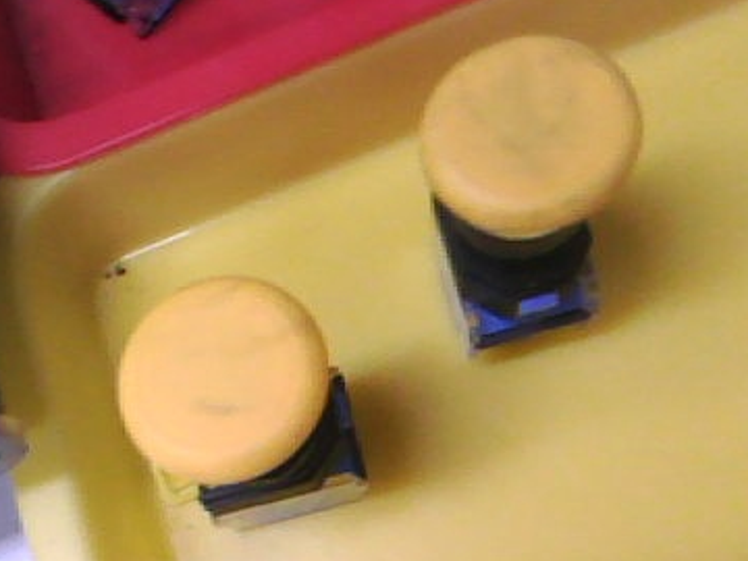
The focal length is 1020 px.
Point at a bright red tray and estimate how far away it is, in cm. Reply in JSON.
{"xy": [36, 84], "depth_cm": 29.3}
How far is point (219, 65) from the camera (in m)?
0.25
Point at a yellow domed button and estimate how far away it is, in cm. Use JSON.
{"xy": [225, 368], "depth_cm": 17.8}
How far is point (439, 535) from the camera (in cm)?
23.8
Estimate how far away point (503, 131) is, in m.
0.18
